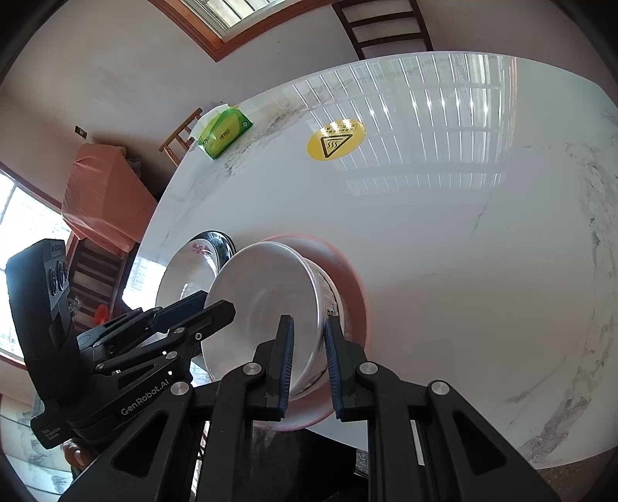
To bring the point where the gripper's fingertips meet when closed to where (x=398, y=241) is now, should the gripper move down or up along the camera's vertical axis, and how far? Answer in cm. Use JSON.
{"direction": "up", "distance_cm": 5.7}

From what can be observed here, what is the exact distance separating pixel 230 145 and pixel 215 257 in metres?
0.361

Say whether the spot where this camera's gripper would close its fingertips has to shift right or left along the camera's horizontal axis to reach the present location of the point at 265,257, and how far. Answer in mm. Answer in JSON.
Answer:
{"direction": "left", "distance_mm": 32}

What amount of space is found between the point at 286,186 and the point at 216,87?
1.284 meters

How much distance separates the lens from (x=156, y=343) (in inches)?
4.46

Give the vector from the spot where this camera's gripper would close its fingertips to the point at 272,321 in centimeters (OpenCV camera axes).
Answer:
(-2.9, 1.0, 5.4)

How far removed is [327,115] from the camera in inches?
14.62

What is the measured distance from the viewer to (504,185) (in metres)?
0.184

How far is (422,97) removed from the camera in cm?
28.4

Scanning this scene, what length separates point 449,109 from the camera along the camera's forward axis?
9.91 inches

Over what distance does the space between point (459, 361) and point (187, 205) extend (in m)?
0.580

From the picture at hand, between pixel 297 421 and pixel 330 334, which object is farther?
pixel 297 421

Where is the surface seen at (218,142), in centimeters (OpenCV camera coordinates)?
(-21.6, -28.8, 49.0)

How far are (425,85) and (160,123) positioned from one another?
188.9 centimetres

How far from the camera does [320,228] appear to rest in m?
0.282

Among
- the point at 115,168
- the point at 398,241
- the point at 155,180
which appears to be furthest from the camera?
the point at 155,180

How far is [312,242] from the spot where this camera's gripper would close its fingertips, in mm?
67

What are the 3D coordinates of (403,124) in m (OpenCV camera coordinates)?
(0.136, -0.198, 0.281)

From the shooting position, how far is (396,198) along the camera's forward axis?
247mm

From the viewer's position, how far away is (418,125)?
26.8cm

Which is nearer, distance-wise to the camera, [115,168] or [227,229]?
[227,229]

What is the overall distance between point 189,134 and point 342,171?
4.972 feet

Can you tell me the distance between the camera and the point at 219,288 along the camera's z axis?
18.2 cm

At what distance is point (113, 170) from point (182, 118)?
89.8 cm

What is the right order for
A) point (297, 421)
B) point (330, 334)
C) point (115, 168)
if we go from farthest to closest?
point (115, 168) > point (297, 421) > point (330, 334)

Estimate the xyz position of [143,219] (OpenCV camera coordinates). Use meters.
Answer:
(-1.590, -0.413, 1.872)

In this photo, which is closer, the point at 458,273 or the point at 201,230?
the point at 458,273
